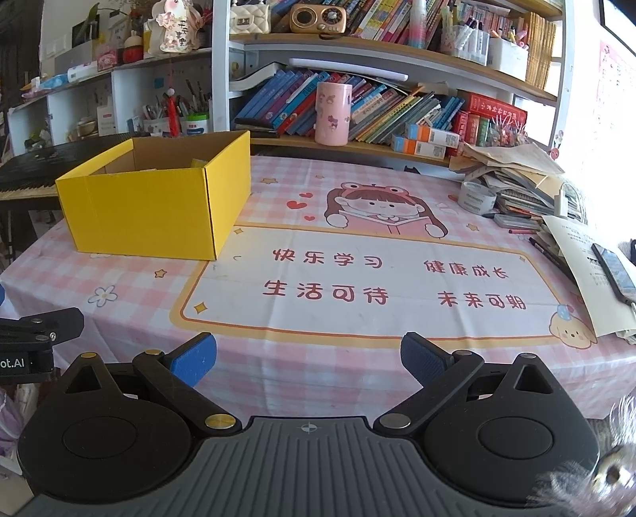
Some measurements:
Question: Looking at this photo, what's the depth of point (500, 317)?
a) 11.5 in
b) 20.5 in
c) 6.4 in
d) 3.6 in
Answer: a)

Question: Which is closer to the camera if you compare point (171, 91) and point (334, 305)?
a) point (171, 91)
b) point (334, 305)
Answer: b)

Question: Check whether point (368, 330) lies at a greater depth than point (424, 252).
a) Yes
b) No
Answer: b)

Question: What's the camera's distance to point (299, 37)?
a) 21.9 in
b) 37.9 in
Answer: a)

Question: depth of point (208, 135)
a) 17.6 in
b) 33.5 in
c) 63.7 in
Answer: a)

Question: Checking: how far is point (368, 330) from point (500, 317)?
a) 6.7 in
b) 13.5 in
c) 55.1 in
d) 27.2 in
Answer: a)

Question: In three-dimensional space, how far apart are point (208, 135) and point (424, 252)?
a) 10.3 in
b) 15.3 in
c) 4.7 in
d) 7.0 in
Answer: b)

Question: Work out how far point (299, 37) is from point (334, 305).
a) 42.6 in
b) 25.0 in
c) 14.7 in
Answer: b)

